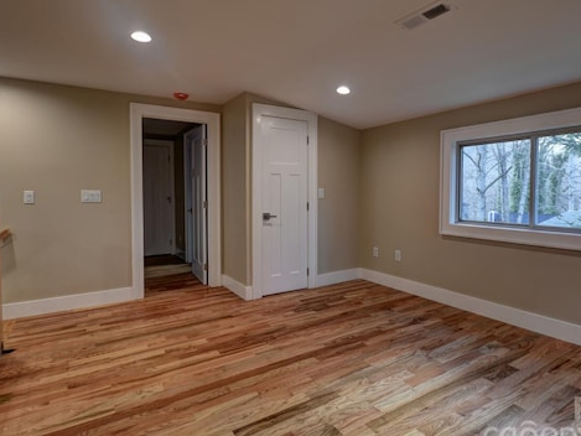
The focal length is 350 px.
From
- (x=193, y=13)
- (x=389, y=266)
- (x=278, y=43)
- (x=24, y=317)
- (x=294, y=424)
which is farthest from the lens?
(x=389, y=266)

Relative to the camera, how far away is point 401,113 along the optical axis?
390cm

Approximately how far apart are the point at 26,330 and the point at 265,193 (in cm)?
253

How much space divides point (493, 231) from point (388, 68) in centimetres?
184

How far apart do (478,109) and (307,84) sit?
1.73m

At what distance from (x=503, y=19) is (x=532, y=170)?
155 cm

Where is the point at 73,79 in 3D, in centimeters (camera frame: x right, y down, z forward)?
(-211, -136, 346)

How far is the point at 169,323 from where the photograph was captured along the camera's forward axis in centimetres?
334

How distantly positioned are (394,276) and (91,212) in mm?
3568

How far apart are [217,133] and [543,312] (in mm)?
3886

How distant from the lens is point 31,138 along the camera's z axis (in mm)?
3509

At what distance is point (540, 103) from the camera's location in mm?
2881

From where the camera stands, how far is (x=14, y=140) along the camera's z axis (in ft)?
11.3

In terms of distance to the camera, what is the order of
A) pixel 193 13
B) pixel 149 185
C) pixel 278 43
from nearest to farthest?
pixel 193 13 → pixel 278 43 → pixel 149 185

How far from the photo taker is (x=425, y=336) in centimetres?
296

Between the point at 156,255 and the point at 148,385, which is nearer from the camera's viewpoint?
the point at 148,385

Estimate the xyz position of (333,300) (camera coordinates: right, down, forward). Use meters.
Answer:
(0.50, 0.92, 3.96)

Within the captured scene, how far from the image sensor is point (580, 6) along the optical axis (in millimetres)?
1861

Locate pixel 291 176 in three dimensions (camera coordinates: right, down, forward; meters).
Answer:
(0.02, -0.51, 4.18)

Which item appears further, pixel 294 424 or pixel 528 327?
pixel 528 327

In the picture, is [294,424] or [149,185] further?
[149,185]

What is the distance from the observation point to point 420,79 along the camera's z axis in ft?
9.89

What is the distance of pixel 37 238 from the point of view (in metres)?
3.60
